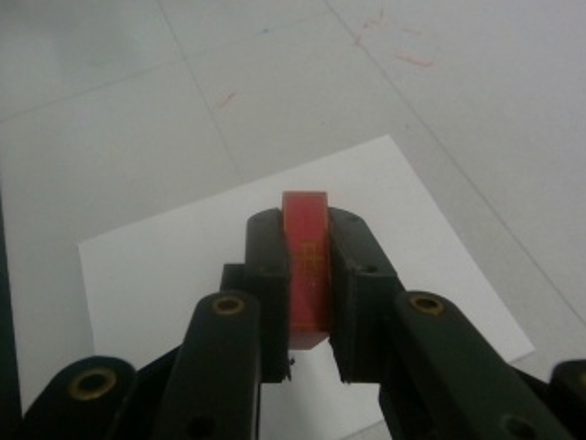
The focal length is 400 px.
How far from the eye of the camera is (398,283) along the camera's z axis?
0.253 ft

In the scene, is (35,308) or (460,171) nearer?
(35,308)

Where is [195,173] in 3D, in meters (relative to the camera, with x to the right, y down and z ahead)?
(-0.046, -0.022, 0.183)

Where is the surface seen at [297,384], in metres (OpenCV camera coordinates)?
(0.001, 0.058, 0.141)

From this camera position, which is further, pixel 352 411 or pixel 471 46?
pixel 471 46

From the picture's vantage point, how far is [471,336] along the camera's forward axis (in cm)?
6.4

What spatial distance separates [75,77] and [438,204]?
0.656 feet

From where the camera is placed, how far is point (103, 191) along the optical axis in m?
0.18

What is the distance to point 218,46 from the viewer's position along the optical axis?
222 mm

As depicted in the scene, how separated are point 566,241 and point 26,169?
9.54 inches

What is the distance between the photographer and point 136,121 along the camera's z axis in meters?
0.20

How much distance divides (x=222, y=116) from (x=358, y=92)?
7.0cm

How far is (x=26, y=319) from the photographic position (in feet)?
0.49

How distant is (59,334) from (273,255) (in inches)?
4.50

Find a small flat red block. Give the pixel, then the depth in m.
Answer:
(306, 266), 0.093 m

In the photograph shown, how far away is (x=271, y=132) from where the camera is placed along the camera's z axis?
0.19 metres

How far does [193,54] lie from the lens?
0.720 feet

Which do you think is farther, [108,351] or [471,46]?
[471,46]
